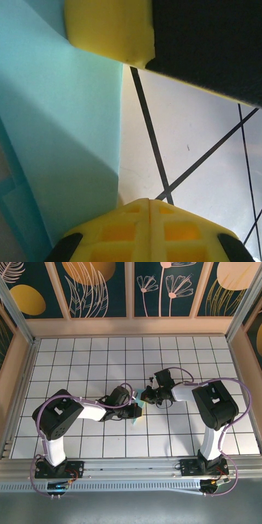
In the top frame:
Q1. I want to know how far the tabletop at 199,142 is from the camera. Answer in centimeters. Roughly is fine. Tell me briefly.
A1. Measured from the camera, the tabletop at 199,142 is 13 centimeters away.

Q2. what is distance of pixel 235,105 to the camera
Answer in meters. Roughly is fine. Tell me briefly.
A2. The z-distance from the camera to pixel 235,105 is 0.16 meters.

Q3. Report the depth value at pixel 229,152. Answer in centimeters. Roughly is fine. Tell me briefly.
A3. In camera coordinates, pixel 229,152 has a depth of 16 centimeters.

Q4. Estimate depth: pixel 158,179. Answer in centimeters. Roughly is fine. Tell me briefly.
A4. Pixel 158,179 appears at a camera distance of 11 centimeters.

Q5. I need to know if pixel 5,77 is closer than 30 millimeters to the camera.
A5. no

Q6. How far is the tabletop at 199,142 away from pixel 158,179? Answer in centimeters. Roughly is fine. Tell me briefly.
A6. The vector from the tabletop at 199,142 to pixel 158,179 has a length of 4 centimeters.

